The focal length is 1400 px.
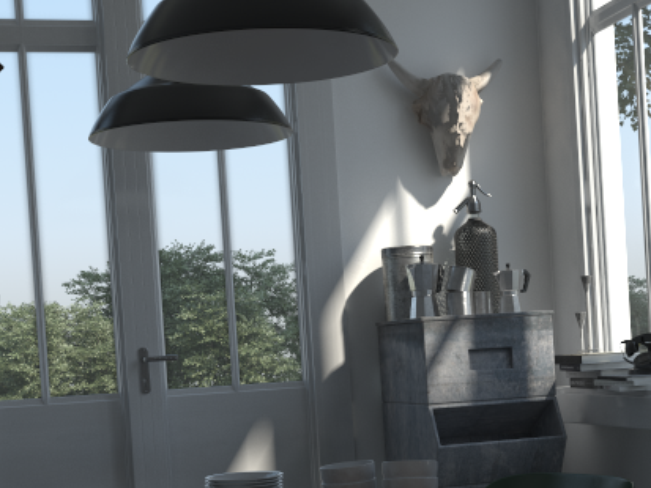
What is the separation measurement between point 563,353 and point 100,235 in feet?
6.28

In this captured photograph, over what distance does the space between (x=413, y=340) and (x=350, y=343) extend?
1.75ft

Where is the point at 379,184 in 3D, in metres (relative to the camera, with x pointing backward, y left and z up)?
(-5.66, -0.22, 0.23)

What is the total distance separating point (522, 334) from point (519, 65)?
133cm

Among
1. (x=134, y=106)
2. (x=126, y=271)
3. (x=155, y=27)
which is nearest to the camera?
(x=155, y=27)

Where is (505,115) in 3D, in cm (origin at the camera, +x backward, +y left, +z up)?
(-581, -74, 53)

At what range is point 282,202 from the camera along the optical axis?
5.62 metres

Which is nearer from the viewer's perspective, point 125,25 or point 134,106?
point 134,106

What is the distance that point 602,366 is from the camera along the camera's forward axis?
498 centimetres

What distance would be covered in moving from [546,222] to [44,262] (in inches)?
79.7

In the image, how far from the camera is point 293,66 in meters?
3.76

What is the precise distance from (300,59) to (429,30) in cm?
212

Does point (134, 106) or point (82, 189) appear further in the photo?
point (82, 189)

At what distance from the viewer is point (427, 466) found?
348 centimetres

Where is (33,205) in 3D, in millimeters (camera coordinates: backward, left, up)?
(-5374, 1084, 137)

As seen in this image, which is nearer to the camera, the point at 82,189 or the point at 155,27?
the point at 155,27

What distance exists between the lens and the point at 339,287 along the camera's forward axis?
556 cm

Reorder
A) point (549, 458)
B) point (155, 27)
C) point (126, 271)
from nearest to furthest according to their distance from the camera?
point (155, 27) → point (549, 458) → point (126, 271)

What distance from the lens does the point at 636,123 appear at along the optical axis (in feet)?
17.0

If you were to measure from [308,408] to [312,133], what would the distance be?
1.09 m

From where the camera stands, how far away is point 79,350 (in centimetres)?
538

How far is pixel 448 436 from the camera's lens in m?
5.19

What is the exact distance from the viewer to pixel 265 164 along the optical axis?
5620 millimetres
